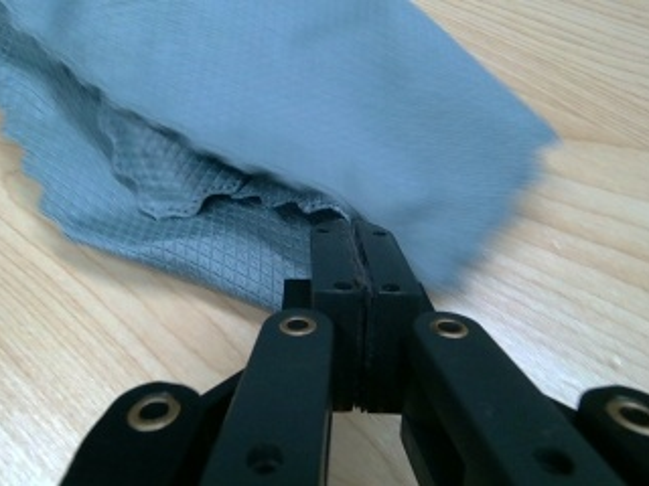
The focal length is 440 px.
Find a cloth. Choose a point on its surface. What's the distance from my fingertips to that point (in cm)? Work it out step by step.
Where the fingertips would meet: at (346, 268), depth ~ 11.2 cm
Cloth: at (218, 122), depth ~ 11.7 cm
Ahead = object depth - fingertip depth = 11.7 - 11.2 = 0.5 cm
Right of the fingertips ~ -3.4 cm
Down from the fingertips ~ -3.8 cm
Total distance = sqrt(ahead**2 + right**2 + down**2) = sqrt(0.5**2 + (-3.4)**2 + (-3.8)**2) = 5.1 cm
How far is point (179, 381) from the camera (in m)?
0.11
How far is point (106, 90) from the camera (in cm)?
12.2
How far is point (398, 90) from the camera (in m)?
0.13
